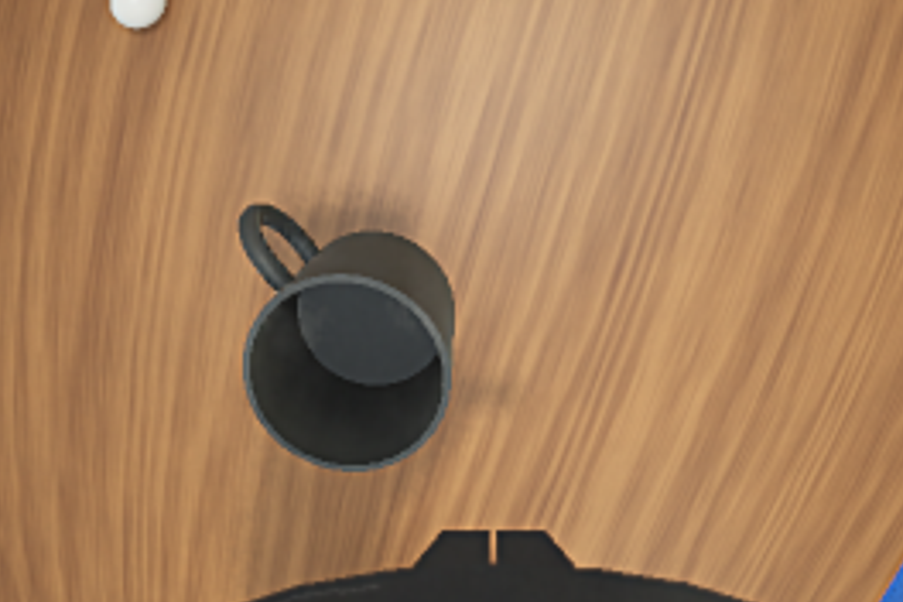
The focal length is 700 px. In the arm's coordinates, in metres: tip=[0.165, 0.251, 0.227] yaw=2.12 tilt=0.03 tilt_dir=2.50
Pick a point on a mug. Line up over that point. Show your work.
Mug: pixel (347, 343)
Going straight down, the gripper lands at: (475, 234)
Error right in the image: about -0.068 m
Error up in the image: about -0.055 m
Image right, in the arm's axes = (cos(yaw), sin(yaw)) = (cos(2.12), sin(2.12)) = (-0.522, 0.853)
Image up, in the arm's axes = (-sin(yaw), cos(yaw)) = (-0.853, -0.522)
Move = error right * image right + error up * image up = -0.068 * (-0.522, 0.853) + (-0.055) * (-0.853, -0.522) = (0.082, -0.029) m
Goal = tip + move = (0.165, 0.251) + (0.082, -0.029) = (0.247, 0.222) m
Length of the move = sqrt(0.082^2 + (-0.029)^2) = 0.087 m
Already lined up (within 0.02 m)? 0.087 >= 0.02, so no
